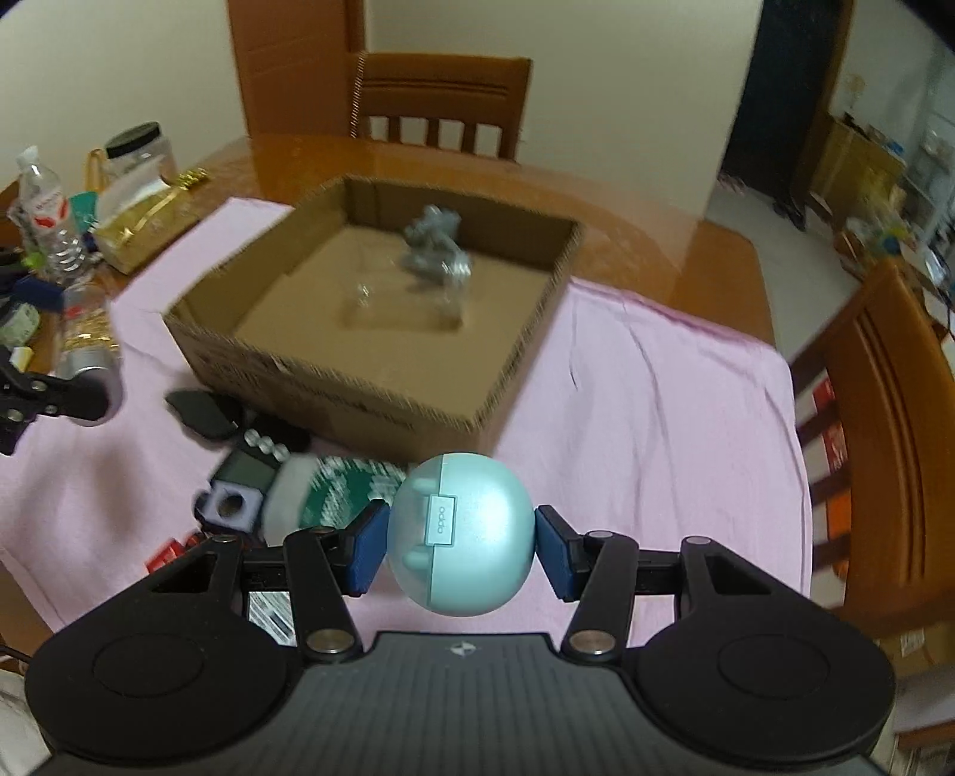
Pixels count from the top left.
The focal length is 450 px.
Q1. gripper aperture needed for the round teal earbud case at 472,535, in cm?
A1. About 4 cm across.

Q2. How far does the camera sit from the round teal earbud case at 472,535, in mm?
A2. 123 mm.

